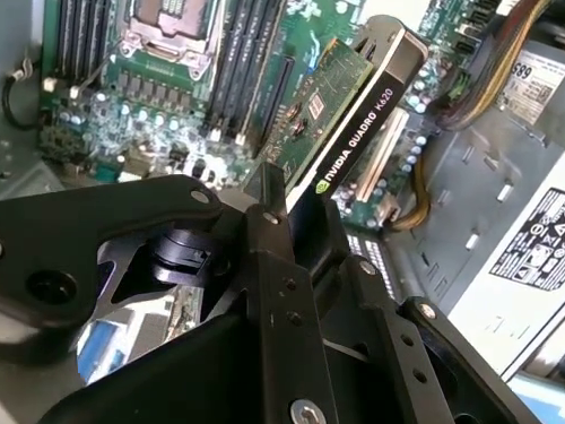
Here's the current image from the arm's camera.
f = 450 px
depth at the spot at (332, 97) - 0.144 m.
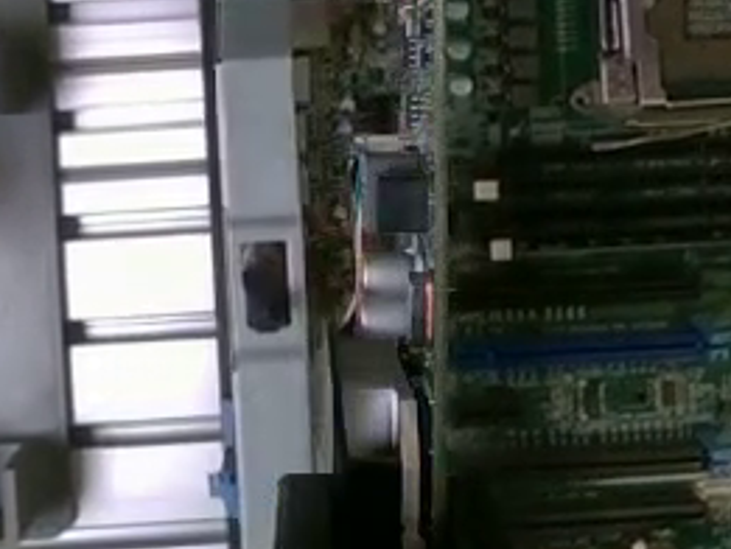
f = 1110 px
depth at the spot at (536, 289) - 0.396 m.
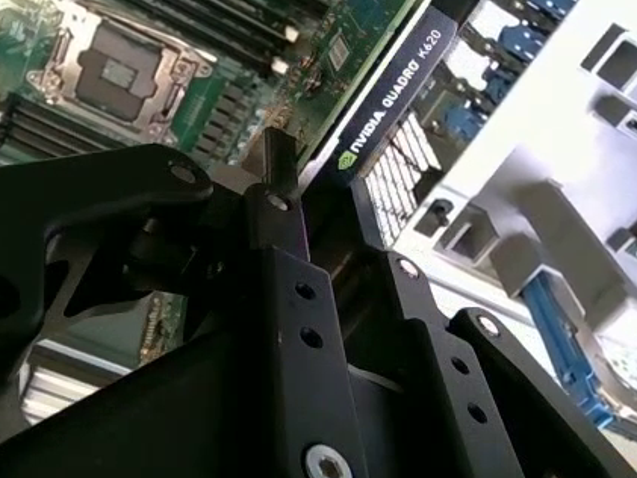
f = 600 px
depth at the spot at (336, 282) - 0.128 m.
